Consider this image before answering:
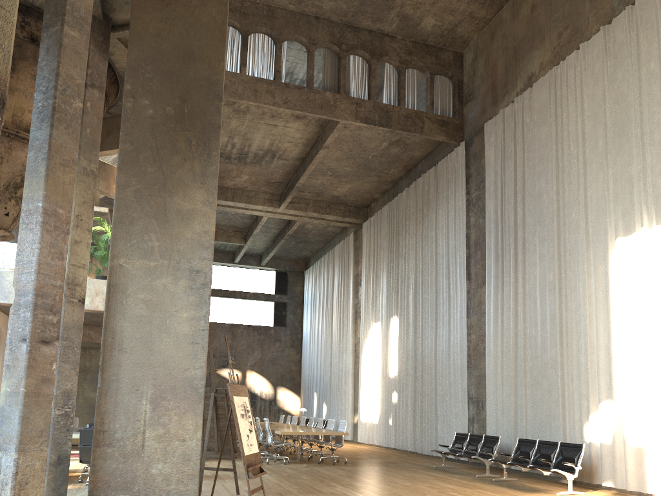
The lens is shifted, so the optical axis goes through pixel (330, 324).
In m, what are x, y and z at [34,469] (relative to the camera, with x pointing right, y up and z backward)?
(-2.62, -1.28, -5.03)

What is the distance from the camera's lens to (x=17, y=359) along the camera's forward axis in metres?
5.05

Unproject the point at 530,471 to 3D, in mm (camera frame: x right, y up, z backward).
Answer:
(4233, -3090, -11982)

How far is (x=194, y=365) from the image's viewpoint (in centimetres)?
619

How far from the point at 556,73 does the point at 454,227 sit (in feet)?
15.4

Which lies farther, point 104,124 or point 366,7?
point 366,7

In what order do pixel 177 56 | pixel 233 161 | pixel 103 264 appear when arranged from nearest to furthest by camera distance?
pixel 177 56, pixel 103 264, pixel 233 161

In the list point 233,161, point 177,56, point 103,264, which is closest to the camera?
point 177,56

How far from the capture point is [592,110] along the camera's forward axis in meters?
11.0

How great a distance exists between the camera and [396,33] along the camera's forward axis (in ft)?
51.3

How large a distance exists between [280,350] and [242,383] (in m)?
2.73

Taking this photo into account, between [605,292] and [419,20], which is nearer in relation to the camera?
[605,292]

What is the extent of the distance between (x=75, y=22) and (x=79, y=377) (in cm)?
2422

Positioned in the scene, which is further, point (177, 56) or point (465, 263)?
point (465, 263)

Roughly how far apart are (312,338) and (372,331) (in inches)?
314

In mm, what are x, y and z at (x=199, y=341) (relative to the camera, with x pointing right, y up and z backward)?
(-1439, -189, -6244)

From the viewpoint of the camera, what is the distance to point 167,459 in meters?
5.98

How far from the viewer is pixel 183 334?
620cm

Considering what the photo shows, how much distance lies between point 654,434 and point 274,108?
1115 cm

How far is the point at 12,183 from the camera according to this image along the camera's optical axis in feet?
26.2

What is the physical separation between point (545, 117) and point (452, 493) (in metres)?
8.33

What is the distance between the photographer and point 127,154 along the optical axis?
20.6ft

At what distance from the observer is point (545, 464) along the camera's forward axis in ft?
33.5
